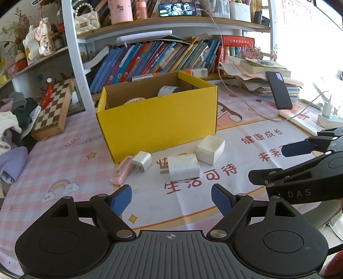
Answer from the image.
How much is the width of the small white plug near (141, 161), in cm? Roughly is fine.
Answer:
about 3 cm
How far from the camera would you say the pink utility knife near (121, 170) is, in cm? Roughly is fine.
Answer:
about 28 cm
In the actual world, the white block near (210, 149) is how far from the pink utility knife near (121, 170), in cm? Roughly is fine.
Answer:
about 17 cm
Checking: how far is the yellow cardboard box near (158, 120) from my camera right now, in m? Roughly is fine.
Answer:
about 0.30 m
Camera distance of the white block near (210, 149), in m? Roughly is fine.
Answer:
about 0.29 m
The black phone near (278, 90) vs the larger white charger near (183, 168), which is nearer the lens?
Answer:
the larger white charger
